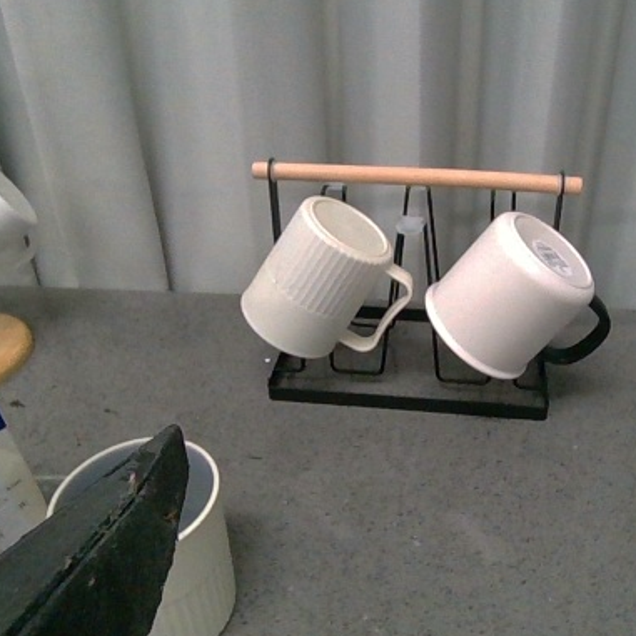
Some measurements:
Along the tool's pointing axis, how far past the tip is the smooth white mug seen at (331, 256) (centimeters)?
32.6 cm more.
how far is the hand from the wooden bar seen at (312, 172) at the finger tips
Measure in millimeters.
Something like 435 mm.
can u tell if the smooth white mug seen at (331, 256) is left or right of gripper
Should be left.
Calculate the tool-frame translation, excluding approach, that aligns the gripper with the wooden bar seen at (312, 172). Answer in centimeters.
It's 7.1 cm left and 10.7 cm down in the gripper's frame.
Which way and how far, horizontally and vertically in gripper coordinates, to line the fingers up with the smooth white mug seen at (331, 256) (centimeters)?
You'd move 5.1 cm left and 13.3 cm down.
